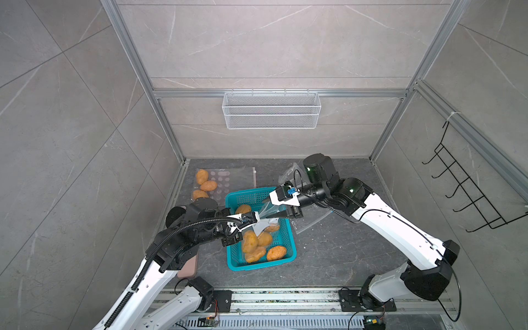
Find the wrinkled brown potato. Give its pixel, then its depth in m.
(202, 175), 1.085 m
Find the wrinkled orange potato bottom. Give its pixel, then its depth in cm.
(277, 253), 80.9 cm
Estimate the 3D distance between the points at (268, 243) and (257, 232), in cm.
10.3
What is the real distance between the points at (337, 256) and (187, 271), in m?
0.624
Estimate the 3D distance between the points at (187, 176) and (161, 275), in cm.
81.1
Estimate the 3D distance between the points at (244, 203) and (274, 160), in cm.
36.8
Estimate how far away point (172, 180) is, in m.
1.191
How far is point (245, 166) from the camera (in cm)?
119.6
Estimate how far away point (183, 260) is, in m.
0.433
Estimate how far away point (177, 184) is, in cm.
115.5
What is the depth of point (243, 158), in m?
1.248
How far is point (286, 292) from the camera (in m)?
0.784
